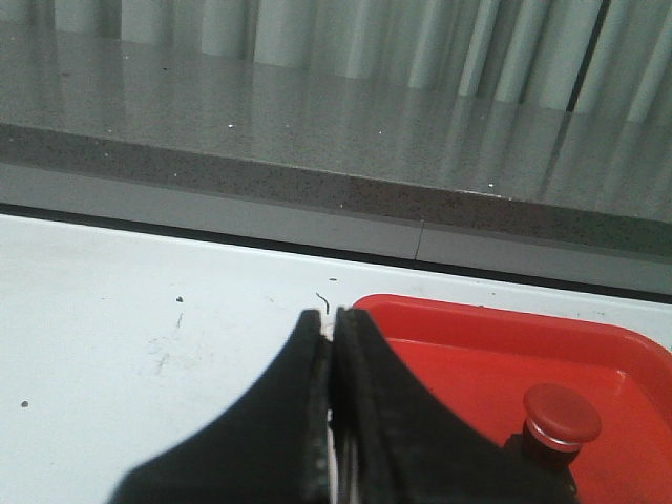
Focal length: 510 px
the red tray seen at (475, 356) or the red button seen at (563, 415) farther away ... red tray
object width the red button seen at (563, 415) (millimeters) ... 35
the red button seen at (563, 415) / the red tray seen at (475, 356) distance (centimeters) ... 16.4
